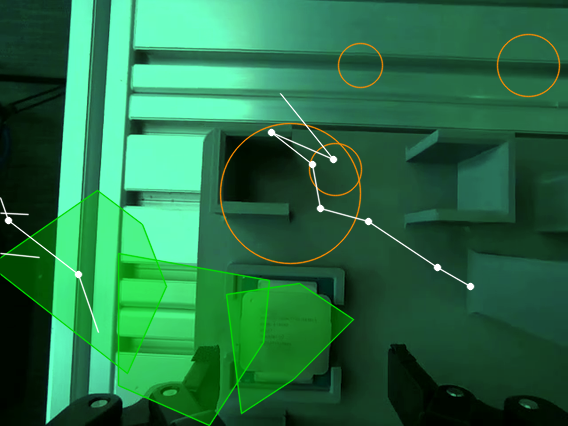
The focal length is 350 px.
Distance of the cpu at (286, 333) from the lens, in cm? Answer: 16.6
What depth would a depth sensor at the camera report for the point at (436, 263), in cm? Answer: 18.2
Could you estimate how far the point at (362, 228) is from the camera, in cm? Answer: 18.4
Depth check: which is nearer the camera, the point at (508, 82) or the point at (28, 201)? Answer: point at (508, 82)
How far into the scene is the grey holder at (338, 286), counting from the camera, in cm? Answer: 17.0
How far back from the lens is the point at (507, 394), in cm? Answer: 17.9
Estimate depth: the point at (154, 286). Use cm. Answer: 19.2
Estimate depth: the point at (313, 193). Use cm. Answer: 18.5
